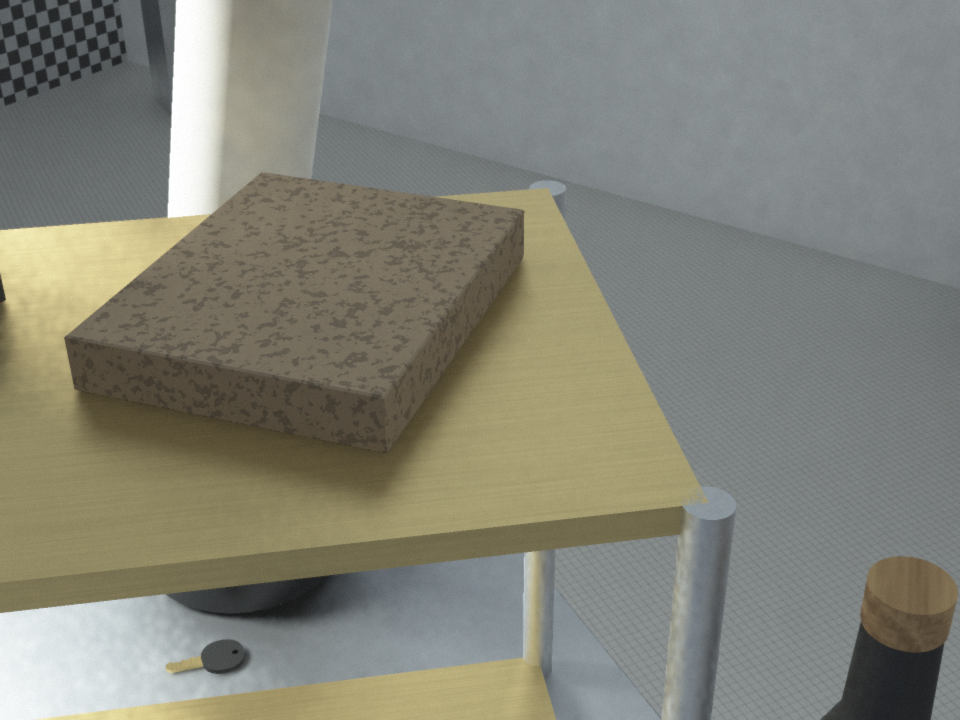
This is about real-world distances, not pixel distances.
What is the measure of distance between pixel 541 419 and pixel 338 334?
0.268 feet

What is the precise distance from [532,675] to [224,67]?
0.40 metres

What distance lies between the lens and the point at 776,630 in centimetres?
215.4

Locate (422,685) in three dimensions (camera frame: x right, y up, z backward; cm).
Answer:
(-3.5, -19.8, -81.3)

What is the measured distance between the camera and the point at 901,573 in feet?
1.52

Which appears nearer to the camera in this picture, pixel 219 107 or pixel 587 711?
pixel 219 107

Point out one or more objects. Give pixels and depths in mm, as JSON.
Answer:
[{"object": "box", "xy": [304, 309], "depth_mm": 515}]

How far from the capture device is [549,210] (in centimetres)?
64.5

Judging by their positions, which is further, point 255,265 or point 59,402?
point 255,265

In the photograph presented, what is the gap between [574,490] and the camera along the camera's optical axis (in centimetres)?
45.7

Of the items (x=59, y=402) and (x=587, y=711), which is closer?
(x=59, y=402)

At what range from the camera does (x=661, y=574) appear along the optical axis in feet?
7.45

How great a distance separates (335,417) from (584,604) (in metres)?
1.79

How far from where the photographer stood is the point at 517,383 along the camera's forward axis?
514mm

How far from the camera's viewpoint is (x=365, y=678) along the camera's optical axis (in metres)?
0.82

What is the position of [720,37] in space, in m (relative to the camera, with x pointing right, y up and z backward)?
(0.573, 0.769, -3.192)

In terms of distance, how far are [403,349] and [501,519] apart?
0.264 feet

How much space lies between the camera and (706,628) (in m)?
0.47
